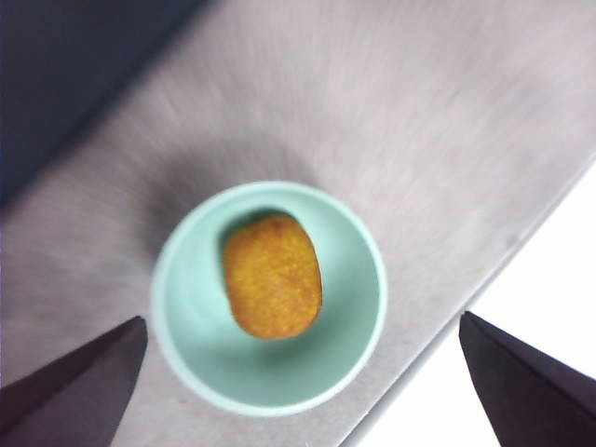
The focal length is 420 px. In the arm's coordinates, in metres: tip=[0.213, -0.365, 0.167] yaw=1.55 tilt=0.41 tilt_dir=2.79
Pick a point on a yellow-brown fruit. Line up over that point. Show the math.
Yellow-brown fruit: at (273, 277)
Going straight down, the gripper lands at: (279, 283)
Error right in the picture ≈ -0.003 m
Error up in the picture ≈ 0.004 m
Picture right, in the arm's axes = (cos(yaw), sin(yaw)) = (cos(1.55), sin(1.55)) = (0.021, 1.000)
Picture up, in the arm's axes = (-sin(yaw), cos(yaw)) = (-1.000, 0.021)
Move = error right × picture right + error up × picture up = -0.003 × (0.021, 1.000) + 0.004 × (-1.000, 0.021) = (-0.004, -0.003) m
Goal = tip + move = (0.213, -0.365) + (-0.004, -0.003) = (0.209, -0.368) m
Length of the move = √((-0.004)² + (-0.003)²) = 0.005 m
Lined up to begin with (within 0.02 m)? 0.005 < 0.02, so yes
